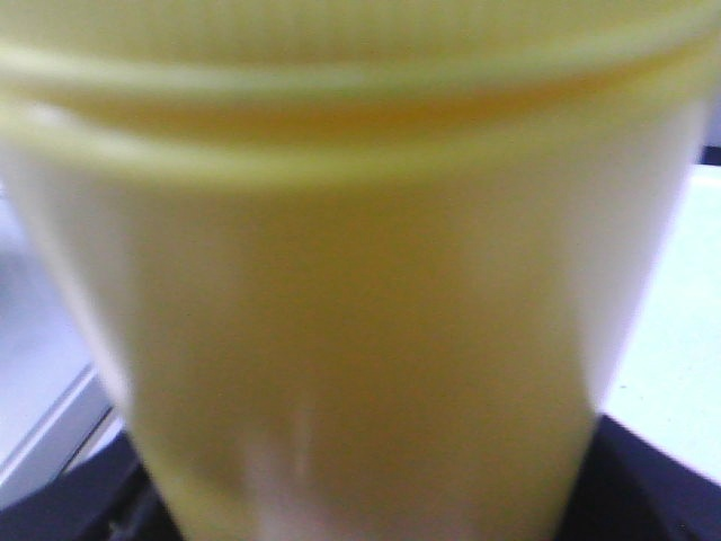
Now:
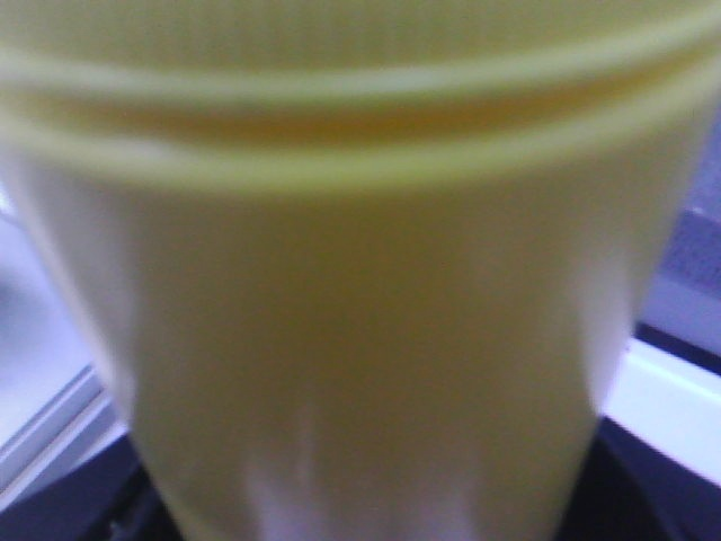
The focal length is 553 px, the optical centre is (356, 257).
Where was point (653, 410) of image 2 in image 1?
out of view
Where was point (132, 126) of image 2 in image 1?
moved
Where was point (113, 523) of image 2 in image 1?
on the gripper
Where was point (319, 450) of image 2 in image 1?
moved
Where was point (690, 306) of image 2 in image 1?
out of view
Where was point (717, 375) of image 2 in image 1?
out of view
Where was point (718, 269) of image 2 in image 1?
out of view
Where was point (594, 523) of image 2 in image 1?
on the gripper
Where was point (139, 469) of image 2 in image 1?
on the gripper
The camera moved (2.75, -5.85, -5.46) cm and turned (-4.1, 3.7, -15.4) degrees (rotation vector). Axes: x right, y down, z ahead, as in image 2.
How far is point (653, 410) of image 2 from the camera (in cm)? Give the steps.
Same point in image 1: out of view, so can't triangulate
Depth by eye ≈ 32.0 cm
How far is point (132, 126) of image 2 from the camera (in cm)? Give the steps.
Same point in image 1: it moved, so can't triangulate
Depth by eye ≈ 6.3 cm
